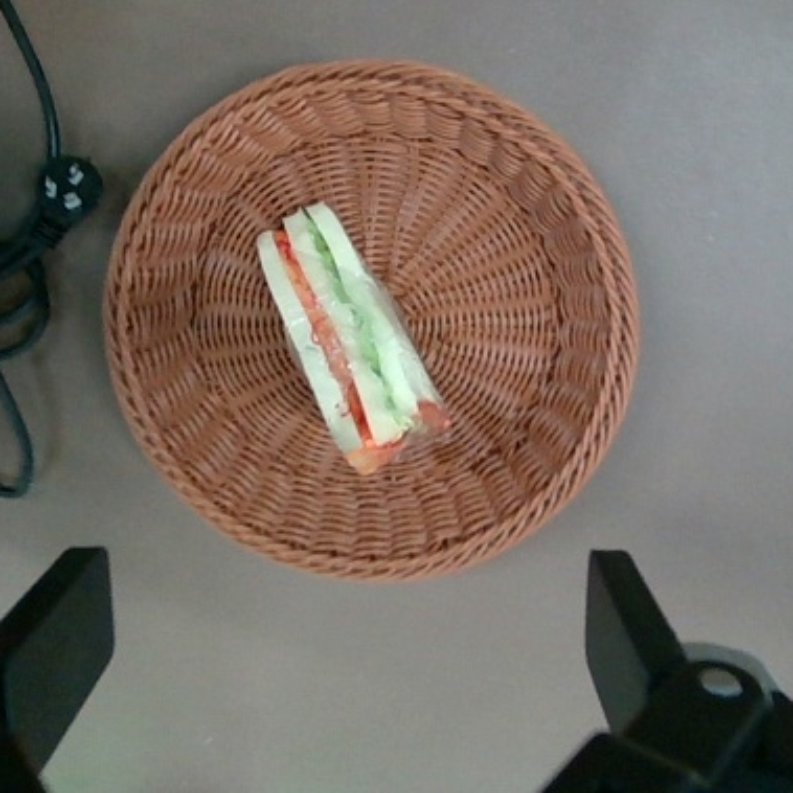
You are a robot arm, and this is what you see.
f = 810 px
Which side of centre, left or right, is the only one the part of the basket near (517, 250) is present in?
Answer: right
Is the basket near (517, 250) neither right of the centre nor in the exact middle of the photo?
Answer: no
